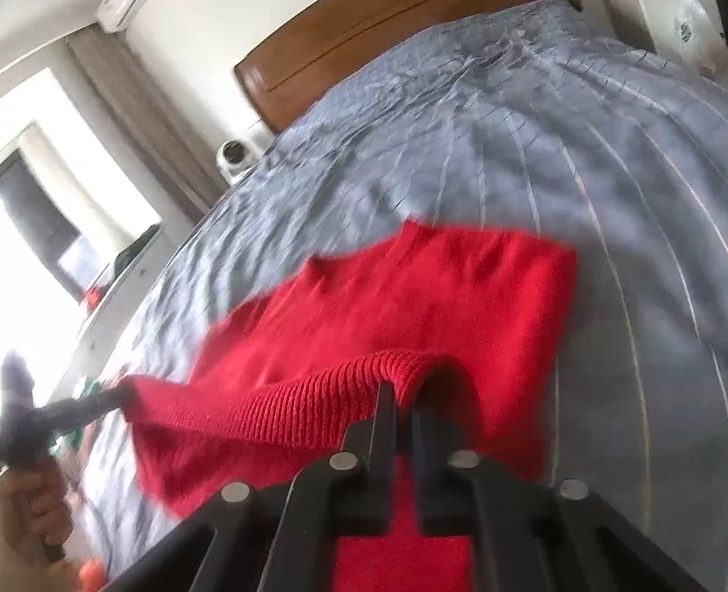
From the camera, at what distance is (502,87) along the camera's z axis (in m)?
0.529

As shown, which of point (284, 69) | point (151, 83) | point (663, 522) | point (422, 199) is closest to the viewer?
point (663, 522)

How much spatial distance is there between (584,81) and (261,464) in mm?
611

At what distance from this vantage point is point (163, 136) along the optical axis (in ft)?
6.370

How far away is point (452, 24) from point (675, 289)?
52.40 inches

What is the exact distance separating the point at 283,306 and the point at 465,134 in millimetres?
326

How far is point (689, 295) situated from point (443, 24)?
138.1cm

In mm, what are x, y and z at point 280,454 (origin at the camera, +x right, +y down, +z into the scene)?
(-49, 89, 180)

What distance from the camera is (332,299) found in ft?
1.029

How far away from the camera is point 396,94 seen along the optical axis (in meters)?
0.952

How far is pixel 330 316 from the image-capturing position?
29.8cm

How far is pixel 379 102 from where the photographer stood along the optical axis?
992mm

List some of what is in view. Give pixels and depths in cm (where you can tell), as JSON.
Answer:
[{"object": "wooden headboard", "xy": [397, 10], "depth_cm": 111.6}, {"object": "window", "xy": [29, 230]}]

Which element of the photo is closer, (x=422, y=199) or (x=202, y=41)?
(x=422, y=199)

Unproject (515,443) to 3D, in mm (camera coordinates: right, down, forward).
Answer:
(69, 69, 140)

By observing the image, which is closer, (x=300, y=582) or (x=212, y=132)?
(x=300, y=582)

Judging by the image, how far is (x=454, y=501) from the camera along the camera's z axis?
0.210 ft

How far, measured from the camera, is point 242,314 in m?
0.397
